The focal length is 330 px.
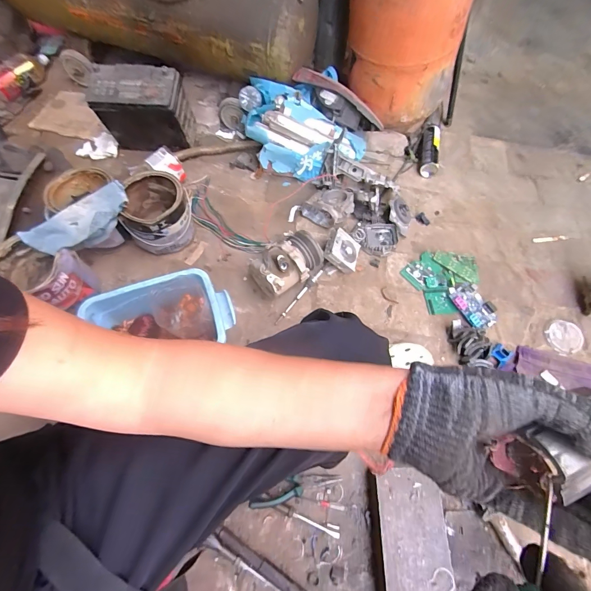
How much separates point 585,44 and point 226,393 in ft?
5.08

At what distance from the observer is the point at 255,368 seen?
0.847 feet

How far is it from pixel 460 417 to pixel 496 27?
4.999 ft

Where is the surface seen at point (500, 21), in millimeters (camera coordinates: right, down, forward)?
(717, -956, 1165)

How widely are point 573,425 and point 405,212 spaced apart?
80.6 cm

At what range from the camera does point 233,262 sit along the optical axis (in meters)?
0.91

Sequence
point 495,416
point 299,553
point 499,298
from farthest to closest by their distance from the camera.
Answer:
point 499,298, point 299,553, point 495,416

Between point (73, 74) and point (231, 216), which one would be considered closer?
point (231, 216)

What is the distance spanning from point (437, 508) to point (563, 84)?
1352mm

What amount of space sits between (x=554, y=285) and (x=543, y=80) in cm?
76.4

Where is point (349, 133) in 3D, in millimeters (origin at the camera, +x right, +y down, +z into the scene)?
(160, -481, 995)

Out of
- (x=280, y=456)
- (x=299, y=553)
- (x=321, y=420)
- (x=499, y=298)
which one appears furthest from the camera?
(x=499, y=298)

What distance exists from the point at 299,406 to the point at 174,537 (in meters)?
0.22

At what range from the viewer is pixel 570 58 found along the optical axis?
1094 mm

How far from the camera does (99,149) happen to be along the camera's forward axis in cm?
109.0

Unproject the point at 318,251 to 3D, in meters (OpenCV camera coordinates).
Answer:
(0.057, -0.110, 0.829)

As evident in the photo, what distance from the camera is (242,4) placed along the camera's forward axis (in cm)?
90.6

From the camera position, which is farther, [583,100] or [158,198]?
[583,100]

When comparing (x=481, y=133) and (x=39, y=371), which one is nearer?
(x=39, y=371)

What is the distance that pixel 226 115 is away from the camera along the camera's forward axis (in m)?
1.15

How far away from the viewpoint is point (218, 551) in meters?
0.62

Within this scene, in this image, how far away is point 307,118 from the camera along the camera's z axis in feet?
3.18

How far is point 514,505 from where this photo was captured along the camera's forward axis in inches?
8.44
